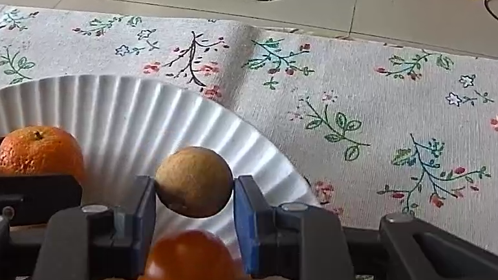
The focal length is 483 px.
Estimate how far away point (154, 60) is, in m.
0.287
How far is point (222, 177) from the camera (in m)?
0.135
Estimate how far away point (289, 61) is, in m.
0.272
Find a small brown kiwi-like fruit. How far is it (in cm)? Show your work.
Pixel: (194, 180)
Endpoints: (194, 146), (194, 217)
Apparent span = 217 - 146 = 71 px
Actual span ≈ 2.1 cm
Depth = focal length * actual span / apparent span = 483 * 2.1 / 71 = 14.3 cm
